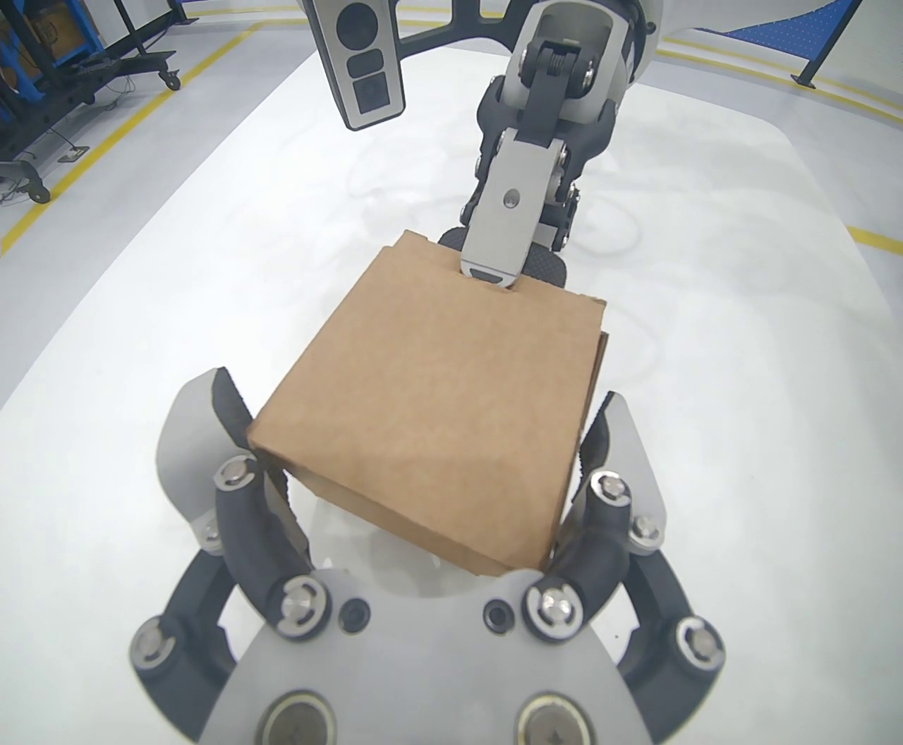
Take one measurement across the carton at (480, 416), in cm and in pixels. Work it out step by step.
Actual span ≈ 8.4 cm
Edge pixels: (303, 352), (577, 451)
Apparent span = sqrt((577 - 303)^2 + (451 - 352)^2) = 291 px
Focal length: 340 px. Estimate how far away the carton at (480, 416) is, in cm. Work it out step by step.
Distance from the camera = focal length * actual span / apparent span = 340 * 8.4 / 291 = 9.8 cm
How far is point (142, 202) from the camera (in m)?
1.224
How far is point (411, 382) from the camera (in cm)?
9.9
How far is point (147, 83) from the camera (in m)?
1.757
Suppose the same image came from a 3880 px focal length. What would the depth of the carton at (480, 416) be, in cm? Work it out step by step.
Distance from the camera = focal length * actual span / apparent span = 3880 * 8.4 / 291 = 112.0 cm
